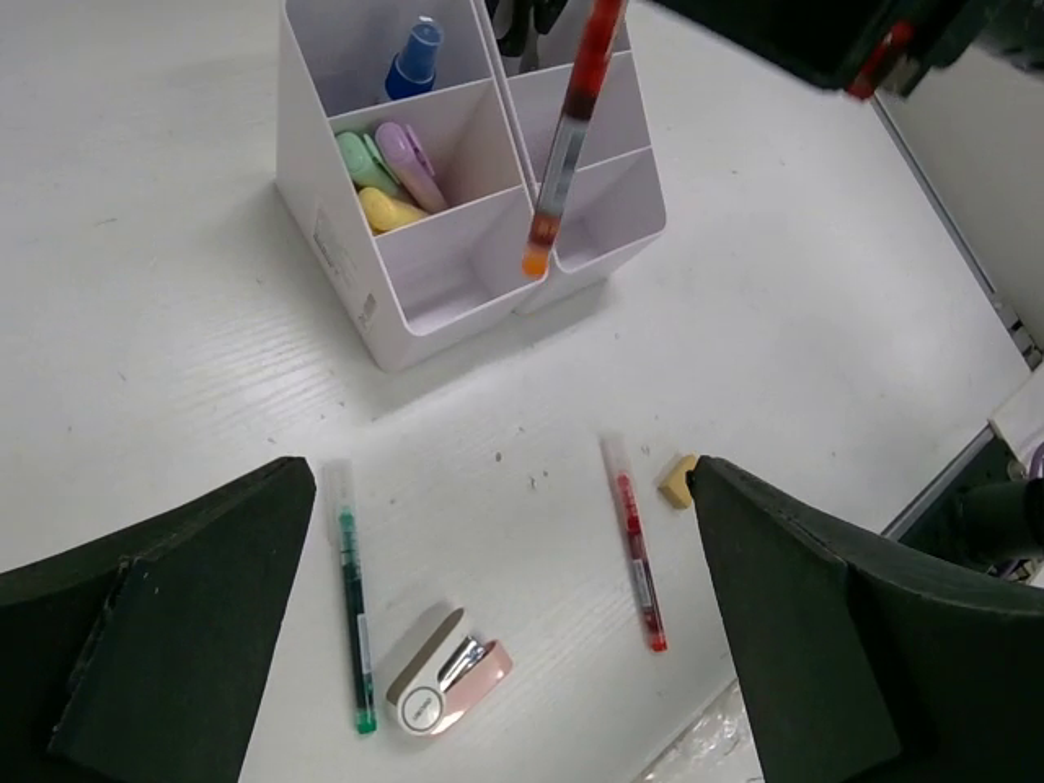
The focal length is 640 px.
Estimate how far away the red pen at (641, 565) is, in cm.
40.4
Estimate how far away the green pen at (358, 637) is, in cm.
32.9
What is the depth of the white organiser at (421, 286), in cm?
38.3
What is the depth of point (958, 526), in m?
0.528
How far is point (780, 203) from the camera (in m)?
0.563
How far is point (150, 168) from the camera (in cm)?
35.6
